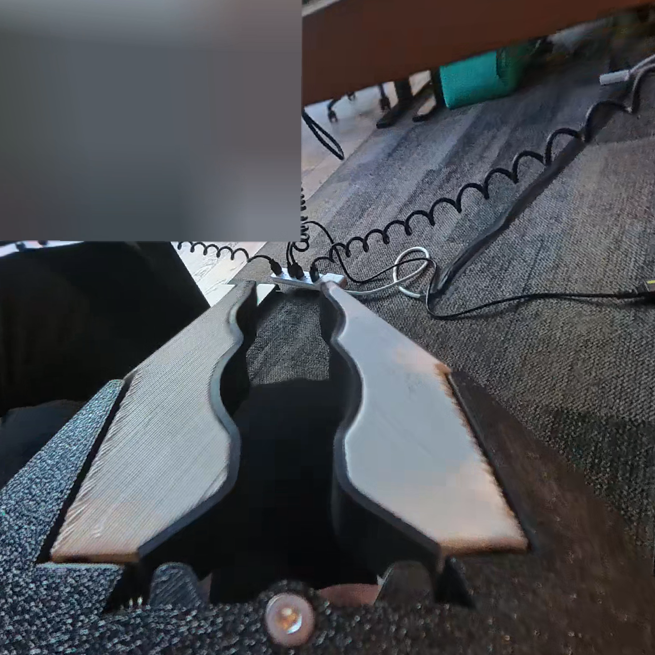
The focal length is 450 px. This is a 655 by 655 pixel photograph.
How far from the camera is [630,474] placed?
0.667 m

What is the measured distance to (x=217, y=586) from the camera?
19.2 centimetres

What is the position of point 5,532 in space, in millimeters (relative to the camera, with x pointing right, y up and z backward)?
(-47, -30, -61)

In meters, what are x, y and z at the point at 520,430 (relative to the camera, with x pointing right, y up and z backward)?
(0.035, -0.019, -0.086)

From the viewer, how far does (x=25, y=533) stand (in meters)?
0.061

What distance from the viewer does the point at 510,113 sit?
6.050 ft

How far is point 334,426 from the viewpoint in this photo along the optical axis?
0.722 feet

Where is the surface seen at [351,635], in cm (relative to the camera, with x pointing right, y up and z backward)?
(0.2, -3.5, -5.0)

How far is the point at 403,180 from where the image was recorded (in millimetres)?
1738

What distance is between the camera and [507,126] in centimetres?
175.3

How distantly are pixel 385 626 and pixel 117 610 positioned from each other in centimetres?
3.3

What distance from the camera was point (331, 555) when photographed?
20.3 centimetres

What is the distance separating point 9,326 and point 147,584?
1.459 feet

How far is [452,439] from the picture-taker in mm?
82
